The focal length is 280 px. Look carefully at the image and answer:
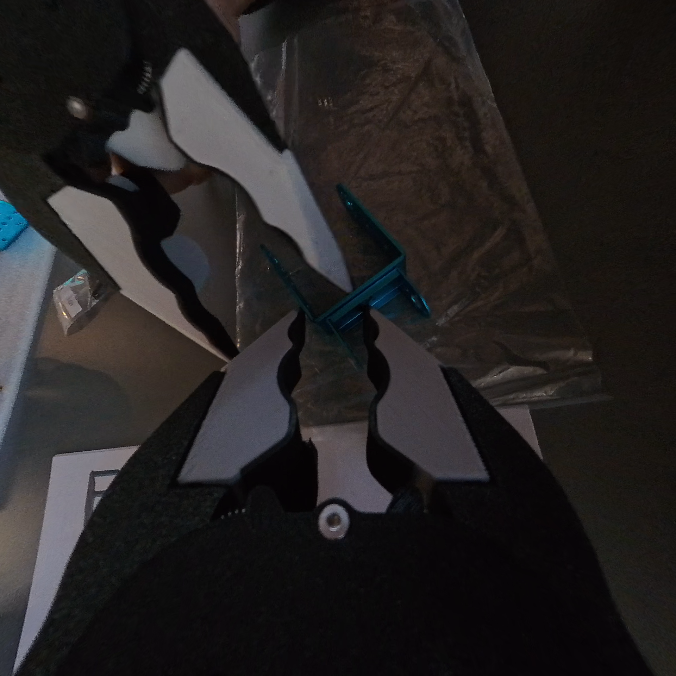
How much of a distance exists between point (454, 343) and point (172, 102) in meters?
0.15

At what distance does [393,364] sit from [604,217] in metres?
0.14

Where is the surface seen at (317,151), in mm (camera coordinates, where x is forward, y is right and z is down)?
(197, -15, -129)

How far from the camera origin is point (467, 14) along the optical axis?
0.19 metres

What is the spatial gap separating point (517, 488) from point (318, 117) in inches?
9.64

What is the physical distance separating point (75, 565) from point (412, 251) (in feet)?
0.55

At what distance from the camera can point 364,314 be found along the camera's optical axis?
0.440 ft

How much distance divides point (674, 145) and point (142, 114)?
0.791ft

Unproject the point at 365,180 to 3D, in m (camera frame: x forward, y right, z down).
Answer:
(0.180, 0.017, -0.100)

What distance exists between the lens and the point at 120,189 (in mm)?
120

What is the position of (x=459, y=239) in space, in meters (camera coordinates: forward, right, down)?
(0.154, 0.066, -0.053)

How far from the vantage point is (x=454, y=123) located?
173mm

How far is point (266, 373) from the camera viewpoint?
91 mm

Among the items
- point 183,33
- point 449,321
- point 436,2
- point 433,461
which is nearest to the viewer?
point 433,461

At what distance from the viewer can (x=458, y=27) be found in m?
0.19

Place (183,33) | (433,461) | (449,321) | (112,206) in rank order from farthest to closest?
(449,321) > (112,206) > (183,33) > (433,461)

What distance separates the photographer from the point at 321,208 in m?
0.18

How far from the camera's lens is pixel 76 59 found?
88 millimetres

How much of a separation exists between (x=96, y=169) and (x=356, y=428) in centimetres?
16.5

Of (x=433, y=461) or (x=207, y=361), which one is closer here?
(x=433, y=461)

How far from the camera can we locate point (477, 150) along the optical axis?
6.49 inches

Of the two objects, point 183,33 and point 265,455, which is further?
point 183,33

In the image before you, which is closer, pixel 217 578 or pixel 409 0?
pixel 217 578
